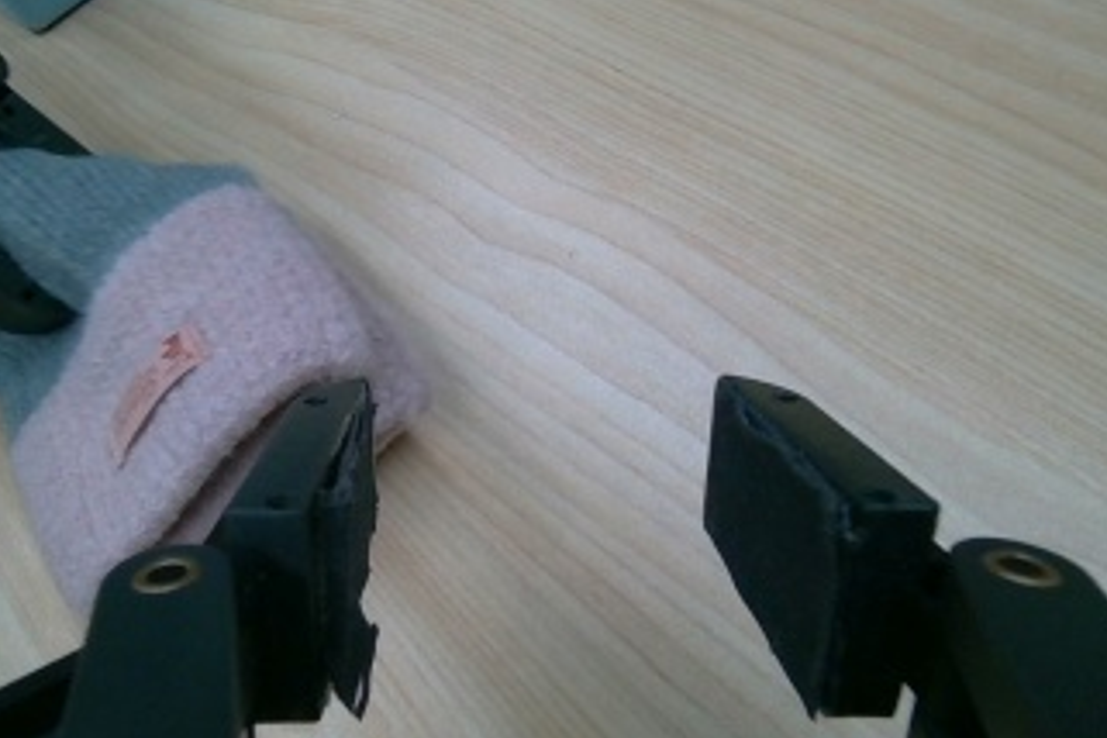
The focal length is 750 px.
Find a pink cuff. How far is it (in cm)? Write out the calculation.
Location: (229, 322)
Edges: (19, 472), (350, 286)
Size in pixels = √((350 - 19)² + (472 - 286)²) = 380 px
Actual size ≈ 8.2 cm
Distance = focal length × actual size / size in pixels = 750 × 8.2 / 380 = 16.2 cm
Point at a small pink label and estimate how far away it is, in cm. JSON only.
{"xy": [181, 356], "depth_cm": 15.1}
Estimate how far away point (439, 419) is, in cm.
17.8
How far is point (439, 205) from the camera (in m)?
0.21
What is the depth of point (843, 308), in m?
0.18
